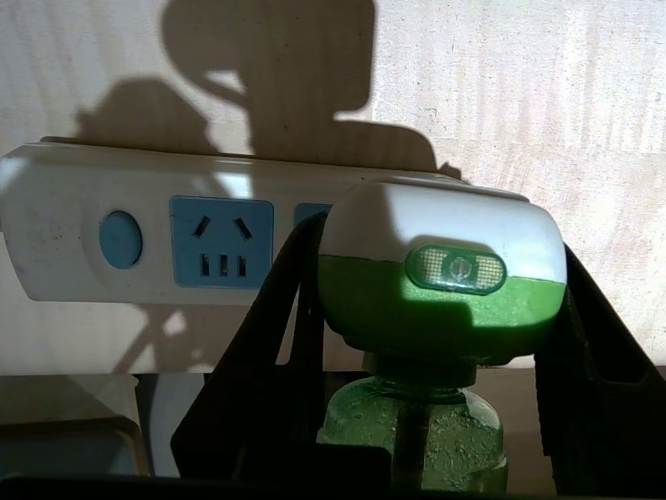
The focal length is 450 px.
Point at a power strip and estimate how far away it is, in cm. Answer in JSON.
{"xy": [138, 226], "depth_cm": 16.0}
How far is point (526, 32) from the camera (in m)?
0.177
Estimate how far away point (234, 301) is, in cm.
17.5
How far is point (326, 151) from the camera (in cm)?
18.4
